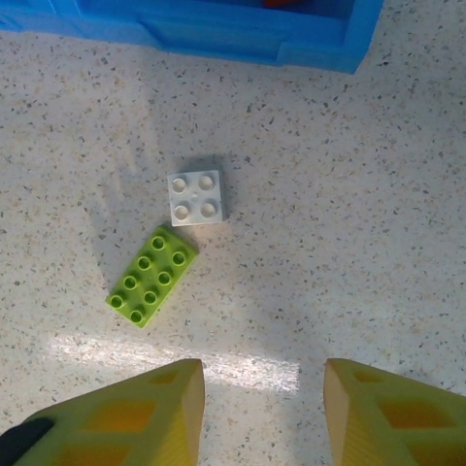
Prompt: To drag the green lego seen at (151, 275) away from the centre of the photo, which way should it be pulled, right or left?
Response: left

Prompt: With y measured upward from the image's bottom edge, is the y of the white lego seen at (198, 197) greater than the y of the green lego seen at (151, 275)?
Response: yes

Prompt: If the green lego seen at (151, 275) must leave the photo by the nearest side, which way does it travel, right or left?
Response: left

